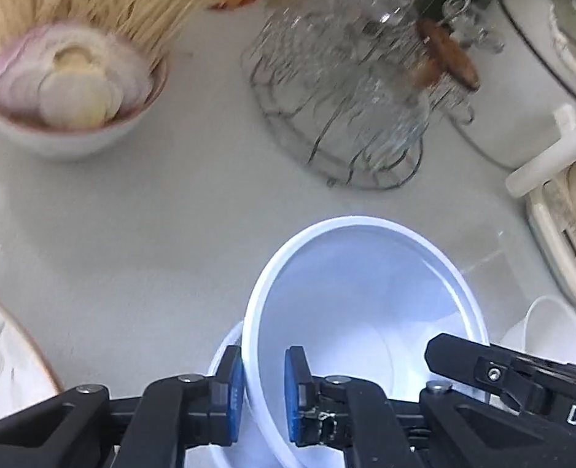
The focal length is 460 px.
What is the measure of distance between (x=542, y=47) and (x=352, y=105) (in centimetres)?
22.4

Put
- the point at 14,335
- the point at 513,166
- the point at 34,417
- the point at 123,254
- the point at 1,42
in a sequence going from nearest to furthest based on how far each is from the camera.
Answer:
the point at 34,417
the point at 14,335
the point at 1,42
the point at 123,254
the point at 513,166

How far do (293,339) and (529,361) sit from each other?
0.312 feet

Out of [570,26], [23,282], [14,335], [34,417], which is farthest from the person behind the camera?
[570,26]

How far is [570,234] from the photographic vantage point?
0.431m

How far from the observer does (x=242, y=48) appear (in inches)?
15.21

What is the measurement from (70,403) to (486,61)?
464 millimetres

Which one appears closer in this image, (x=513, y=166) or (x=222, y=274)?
(x=222, y=274)

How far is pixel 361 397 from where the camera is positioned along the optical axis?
97 millimetres

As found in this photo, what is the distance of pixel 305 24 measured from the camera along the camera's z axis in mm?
284

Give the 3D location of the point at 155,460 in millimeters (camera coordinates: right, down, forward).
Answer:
(-21, 37, 66)

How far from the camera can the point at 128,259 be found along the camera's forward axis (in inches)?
10.34

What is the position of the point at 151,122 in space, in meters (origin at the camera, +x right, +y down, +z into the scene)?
(-0.096, -0.080, 0.312)

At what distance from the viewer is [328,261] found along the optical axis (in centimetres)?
19.4

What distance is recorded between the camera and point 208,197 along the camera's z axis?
0.305m

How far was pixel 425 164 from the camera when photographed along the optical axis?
420 millimetres

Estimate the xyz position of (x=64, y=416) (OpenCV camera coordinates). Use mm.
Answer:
(-46, 38, 82)

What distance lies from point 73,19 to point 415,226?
29.7 centimetres

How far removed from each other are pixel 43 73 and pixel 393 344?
0.683 ft

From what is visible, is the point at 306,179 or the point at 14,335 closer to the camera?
the point at 14,335

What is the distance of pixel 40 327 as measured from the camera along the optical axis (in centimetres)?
22.3

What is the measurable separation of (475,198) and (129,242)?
0.330 metres

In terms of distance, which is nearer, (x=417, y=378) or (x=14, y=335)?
(x=14, y=335)
